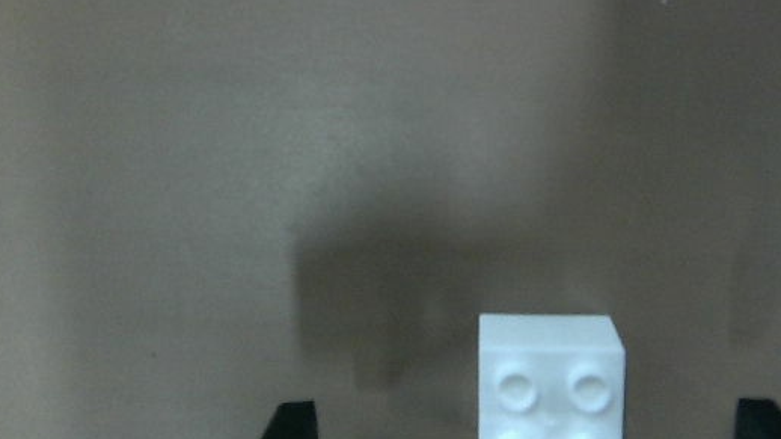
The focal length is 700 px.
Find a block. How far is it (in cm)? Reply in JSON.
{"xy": [551, 367], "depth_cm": 15.7}
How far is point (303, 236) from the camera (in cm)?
17.3
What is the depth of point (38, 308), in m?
0.177
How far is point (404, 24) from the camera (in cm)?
16.5
